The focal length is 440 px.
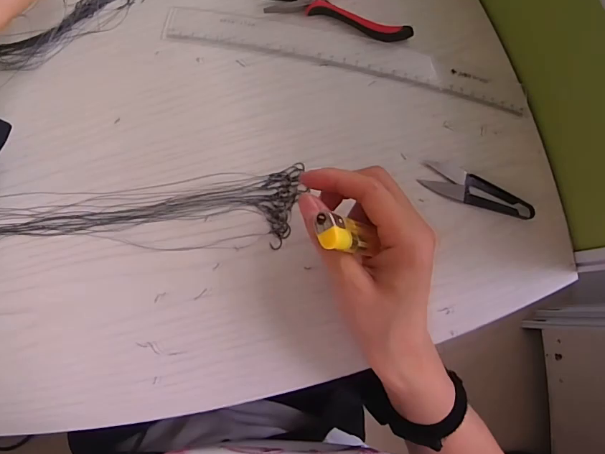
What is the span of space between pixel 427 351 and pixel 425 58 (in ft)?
0.732

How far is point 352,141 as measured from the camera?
1.047 feet

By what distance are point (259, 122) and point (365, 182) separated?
0.107m

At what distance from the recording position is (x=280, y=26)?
32.0 cm

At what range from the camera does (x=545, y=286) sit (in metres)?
0.320

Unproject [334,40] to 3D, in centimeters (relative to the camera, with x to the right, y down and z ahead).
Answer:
(2.9, -14.5, 32.5)

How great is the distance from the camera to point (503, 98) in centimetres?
33.5

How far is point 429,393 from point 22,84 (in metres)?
0.389

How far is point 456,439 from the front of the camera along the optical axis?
0.294 meters

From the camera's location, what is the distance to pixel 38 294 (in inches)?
11.07

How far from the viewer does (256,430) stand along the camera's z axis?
0.396 m

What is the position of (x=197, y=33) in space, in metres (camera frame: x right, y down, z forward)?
(-0.078, -0.152, 0.315)

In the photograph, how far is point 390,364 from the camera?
0.252 m

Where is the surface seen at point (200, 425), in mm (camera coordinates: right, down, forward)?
(-95, 202, 405)

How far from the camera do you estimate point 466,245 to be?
12.38 inches

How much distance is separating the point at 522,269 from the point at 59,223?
35.6 cm
